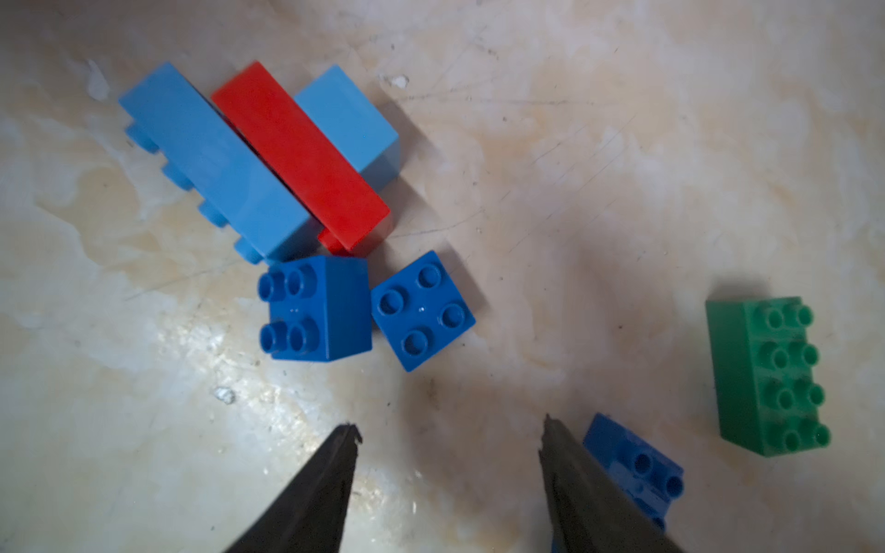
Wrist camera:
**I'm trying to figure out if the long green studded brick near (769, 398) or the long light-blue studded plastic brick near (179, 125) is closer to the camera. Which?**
long light-blue studded plastic brick

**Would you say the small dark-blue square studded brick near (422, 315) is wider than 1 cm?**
Yes.

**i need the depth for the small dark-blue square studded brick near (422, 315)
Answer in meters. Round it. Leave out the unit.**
0.12

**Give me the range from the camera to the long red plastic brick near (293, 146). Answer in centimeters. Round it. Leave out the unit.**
10

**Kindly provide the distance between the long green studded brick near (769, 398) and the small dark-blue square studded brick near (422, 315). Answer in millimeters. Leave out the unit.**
155

